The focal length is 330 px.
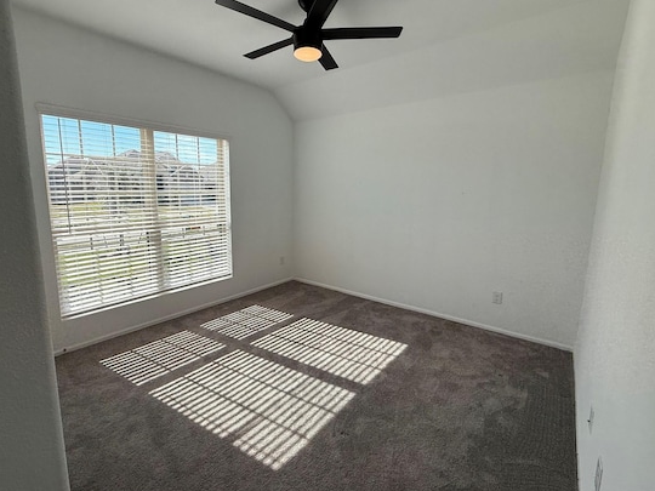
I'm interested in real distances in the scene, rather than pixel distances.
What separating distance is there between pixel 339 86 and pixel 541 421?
346 cm

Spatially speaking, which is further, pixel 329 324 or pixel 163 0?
pixel 329 324

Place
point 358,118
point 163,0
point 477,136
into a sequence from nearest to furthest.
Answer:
1. point 163,0
2. point 477,136
3. point 358,118

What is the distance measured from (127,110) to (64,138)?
1.88 feet

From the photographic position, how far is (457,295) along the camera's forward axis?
3.58 metres

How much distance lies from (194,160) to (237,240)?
3.55 ft

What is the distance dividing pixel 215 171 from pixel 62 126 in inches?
58.3

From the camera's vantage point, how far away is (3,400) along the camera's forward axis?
1.79ft

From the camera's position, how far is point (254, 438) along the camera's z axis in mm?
1913

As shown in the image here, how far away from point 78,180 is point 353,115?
2.97 m

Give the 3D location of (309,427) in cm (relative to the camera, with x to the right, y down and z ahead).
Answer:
(-11, 109, 202)

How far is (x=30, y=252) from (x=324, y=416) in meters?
1.95

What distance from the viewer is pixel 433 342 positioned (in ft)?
10.3

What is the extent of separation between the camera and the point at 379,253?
4.10 metres

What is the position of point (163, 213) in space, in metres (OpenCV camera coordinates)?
(-1.68, -0.32, 3.25)

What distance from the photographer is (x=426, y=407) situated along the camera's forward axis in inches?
88.2

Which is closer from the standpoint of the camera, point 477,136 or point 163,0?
point 163,0

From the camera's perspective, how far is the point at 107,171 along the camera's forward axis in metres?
2.76

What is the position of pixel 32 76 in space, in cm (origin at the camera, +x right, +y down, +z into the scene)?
(-218, -124, 225)

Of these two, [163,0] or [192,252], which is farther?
[192,252]

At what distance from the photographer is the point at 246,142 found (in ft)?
12.9

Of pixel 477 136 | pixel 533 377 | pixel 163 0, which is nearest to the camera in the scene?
pixel 163 0

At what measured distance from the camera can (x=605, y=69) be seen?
2.66 meters
